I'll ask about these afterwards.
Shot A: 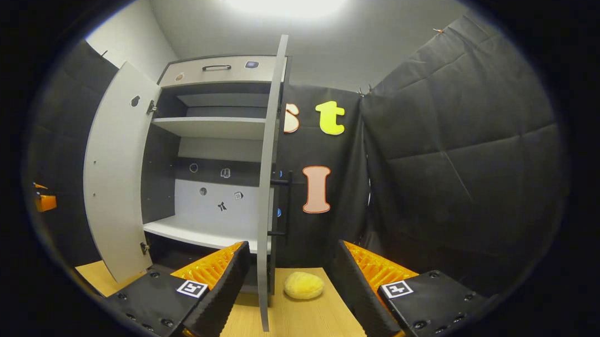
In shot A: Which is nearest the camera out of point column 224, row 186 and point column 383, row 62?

point column 224, row 186

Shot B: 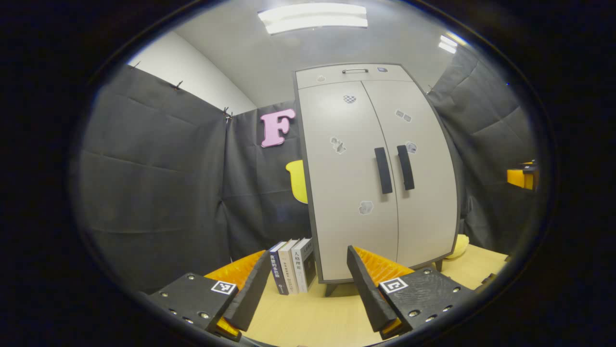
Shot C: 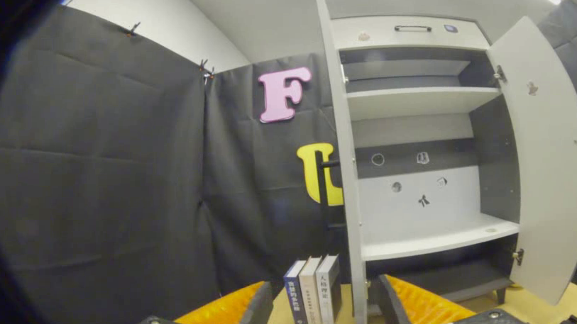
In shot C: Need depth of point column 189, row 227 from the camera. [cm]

110.3 cm

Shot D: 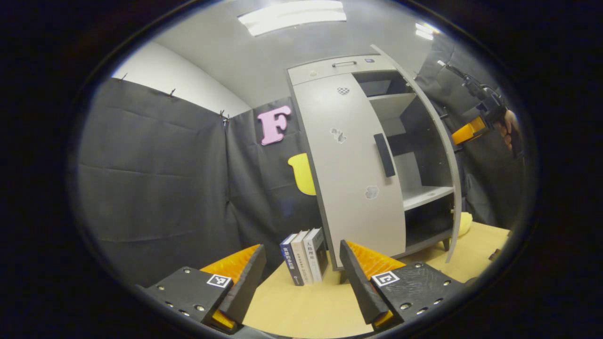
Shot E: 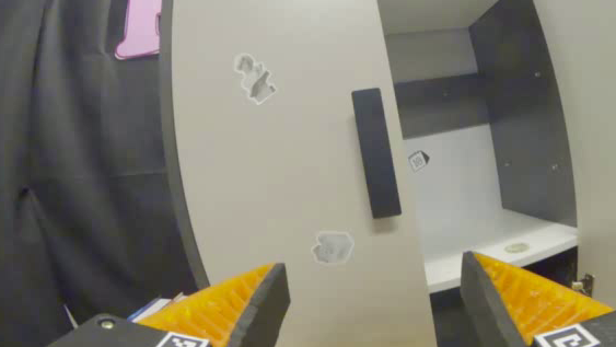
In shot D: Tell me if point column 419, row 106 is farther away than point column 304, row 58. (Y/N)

N

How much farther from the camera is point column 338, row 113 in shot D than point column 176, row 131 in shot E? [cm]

8.7 cm

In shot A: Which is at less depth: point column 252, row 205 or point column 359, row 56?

point column 252, row 205

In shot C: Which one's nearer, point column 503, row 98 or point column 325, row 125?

point column 503, row 98

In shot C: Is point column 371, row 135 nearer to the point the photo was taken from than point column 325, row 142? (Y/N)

Y

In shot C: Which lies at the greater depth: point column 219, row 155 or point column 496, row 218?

point column 219, row 155

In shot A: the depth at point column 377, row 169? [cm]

73.0 cm

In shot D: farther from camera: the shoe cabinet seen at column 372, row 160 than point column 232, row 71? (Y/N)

N

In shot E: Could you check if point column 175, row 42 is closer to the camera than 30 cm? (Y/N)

N

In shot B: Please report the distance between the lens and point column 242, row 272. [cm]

8.8 cm

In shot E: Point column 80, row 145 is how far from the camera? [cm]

92.9 cm

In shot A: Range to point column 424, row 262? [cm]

38.3 cm

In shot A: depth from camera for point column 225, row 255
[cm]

11.0 cm

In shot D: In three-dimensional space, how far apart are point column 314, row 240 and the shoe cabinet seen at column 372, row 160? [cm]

43.5 cm

